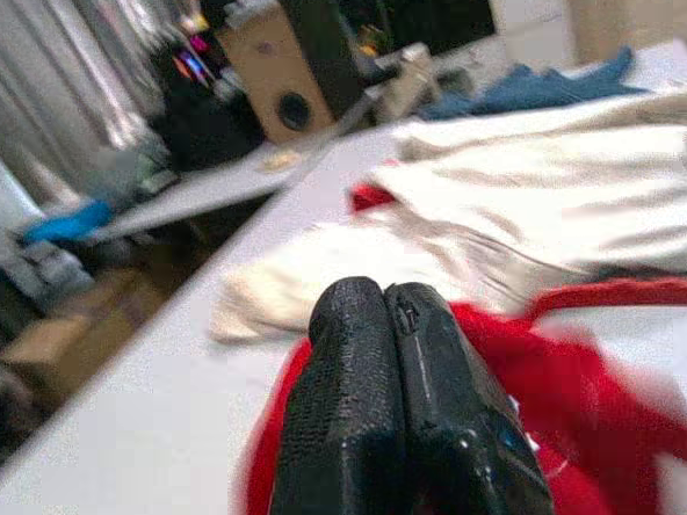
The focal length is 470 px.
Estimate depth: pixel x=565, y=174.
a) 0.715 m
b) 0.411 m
b
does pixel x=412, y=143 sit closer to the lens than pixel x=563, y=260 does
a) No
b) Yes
a
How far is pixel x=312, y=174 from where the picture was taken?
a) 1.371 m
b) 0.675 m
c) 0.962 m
c
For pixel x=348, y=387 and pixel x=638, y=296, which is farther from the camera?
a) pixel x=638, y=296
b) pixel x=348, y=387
a
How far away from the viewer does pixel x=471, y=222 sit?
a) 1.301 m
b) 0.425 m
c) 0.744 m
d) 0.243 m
b
